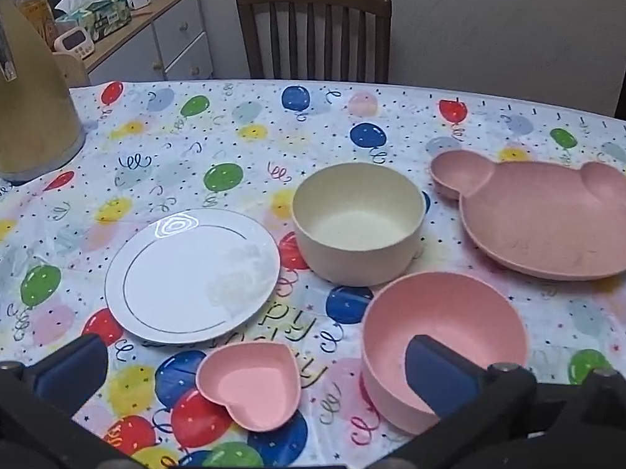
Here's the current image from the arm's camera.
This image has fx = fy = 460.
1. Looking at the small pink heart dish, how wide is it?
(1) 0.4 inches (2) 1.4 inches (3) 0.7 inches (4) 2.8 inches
(4) 2.8 inches
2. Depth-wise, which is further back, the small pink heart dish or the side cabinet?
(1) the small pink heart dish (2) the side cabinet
(2) the side cabinet
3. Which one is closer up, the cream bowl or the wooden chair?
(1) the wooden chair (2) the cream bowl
(2) the cream bowl
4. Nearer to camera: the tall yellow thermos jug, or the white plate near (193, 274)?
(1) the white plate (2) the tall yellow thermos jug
(1) the white plate
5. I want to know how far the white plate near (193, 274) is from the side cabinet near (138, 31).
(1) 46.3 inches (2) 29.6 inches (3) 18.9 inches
(2) 29.6 inches
